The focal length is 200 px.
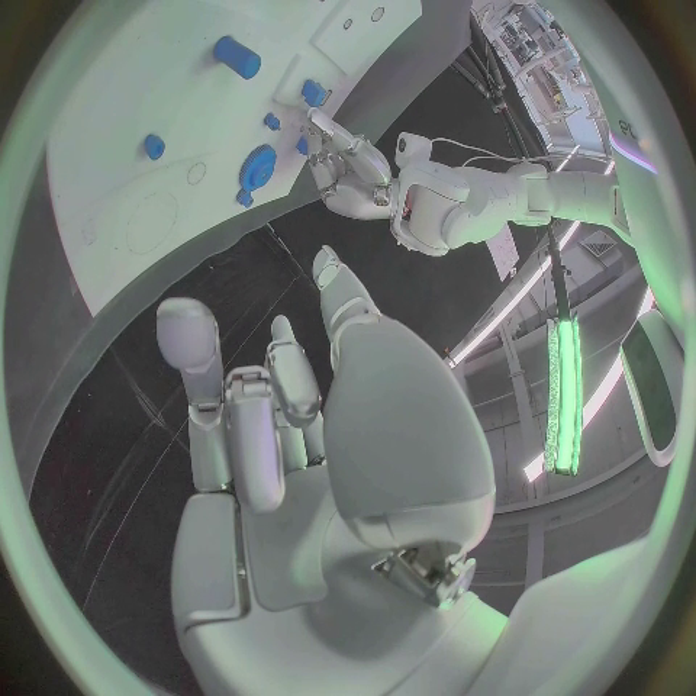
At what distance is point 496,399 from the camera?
2.262 meters

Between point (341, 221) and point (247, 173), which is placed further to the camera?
point (341, 221)

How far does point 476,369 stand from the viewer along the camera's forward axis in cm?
235.4

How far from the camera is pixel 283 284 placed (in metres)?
0.867

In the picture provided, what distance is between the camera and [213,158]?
5.74 inches

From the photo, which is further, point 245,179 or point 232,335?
point 232,335

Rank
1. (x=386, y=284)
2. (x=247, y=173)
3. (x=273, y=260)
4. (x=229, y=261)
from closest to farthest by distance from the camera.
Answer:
(x=247, y=173), (x=229, y=261), (x=273, y=260), (x=386, y=284)

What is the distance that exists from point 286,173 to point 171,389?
0.649 meters

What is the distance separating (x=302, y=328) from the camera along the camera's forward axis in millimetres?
899

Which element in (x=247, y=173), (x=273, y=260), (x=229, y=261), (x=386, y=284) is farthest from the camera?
(x=386, y=284)

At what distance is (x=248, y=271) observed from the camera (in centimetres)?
75.2

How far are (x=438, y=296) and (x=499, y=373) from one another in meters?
2.247

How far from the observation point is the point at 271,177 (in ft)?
0.908

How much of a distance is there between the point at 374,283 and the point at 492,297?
77.4cm

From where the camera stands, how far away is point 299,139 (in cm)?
24.9

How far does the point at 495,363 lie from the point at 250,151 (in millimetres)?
3193

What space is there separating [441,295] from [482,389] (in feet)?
6.941

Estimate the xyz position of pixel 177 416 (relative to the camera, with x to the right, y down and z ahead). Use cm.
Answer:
(-56.9, 19.3, 51.8)

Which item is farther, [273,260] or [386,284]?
[386,284]

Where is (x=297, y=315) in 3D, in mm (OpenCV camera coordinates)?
(-203, -121, 891)

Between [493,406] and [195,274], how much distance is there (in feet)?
11.135

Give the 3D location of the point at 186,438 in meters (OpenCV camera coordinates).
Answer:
(-0.540, 0.254, 0.522)

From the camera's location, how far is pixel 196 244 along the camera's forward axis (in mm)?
225
